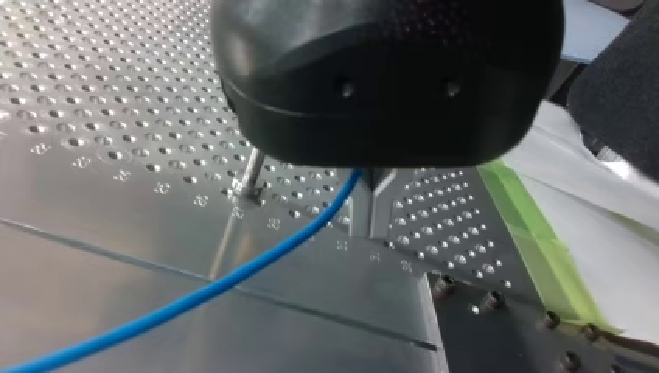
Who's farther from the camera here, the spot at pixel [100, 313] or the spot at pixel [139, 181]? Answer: the spot at pixel [139, 181]
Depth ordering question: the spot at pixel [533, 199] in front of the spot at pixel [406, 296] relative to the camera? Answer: nope
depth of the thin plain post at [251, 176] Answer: 263mm
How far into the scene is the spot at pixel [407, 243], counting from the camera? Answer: 290mm
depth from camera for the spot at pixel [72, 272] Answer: 182mm
